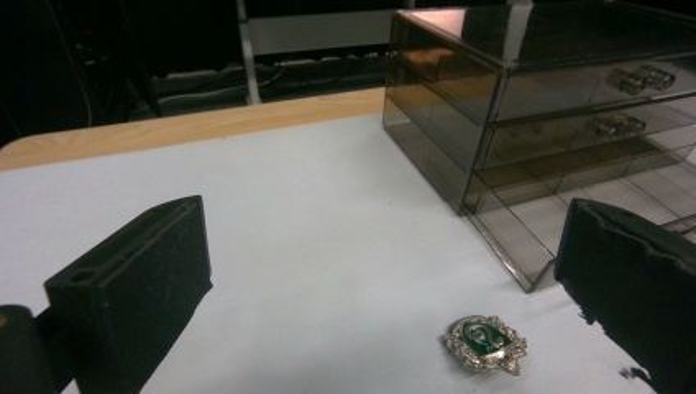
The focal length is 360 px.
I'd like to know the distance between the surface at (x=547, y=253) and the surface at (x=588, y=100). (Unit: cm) 10.7cm
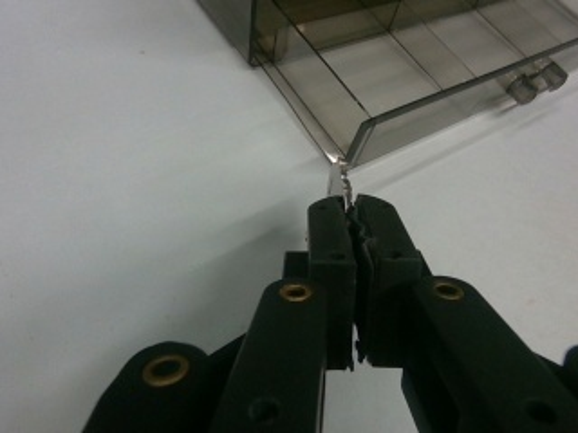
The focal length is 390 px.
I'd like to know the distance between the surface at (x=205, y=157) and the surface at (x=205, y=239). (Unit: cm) 3.6cm
